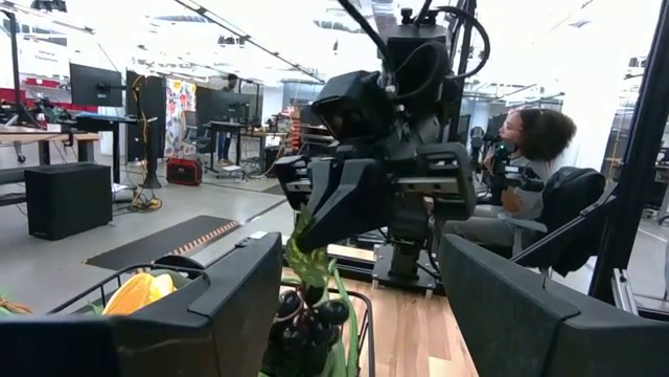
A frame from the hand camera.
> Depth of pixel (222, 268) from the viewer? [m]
Roughly 0.079 meters
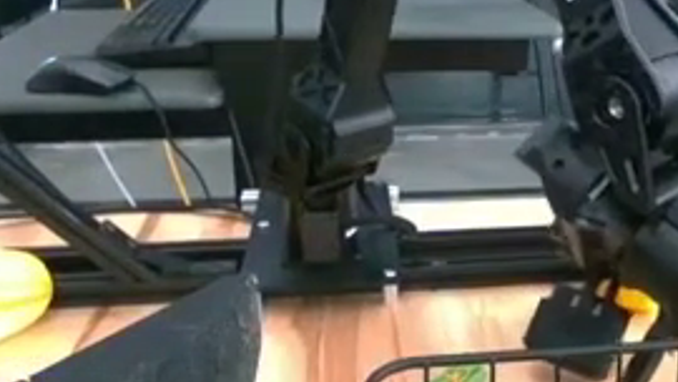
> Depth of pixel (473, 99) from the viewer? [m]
Roughly 3.488 meters
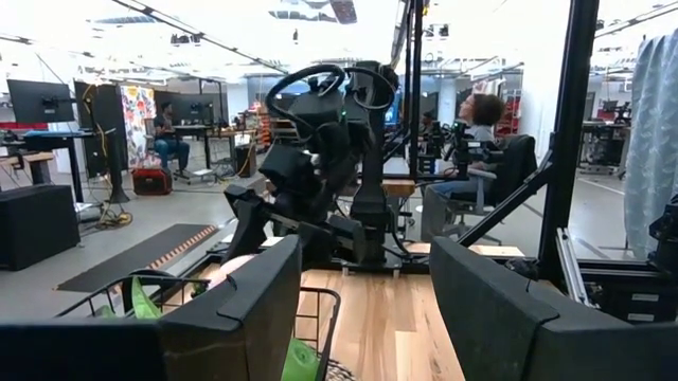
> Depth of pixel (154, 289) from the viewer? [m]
Roughly 0.637 meters
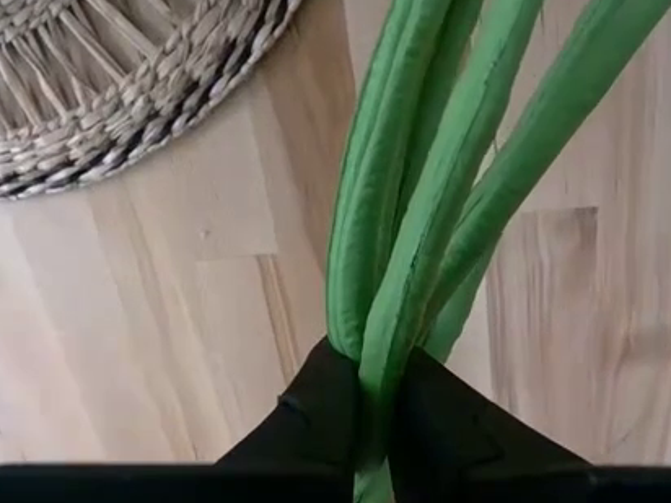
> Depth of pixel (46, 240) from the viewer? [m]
Roughly 0.262 meters
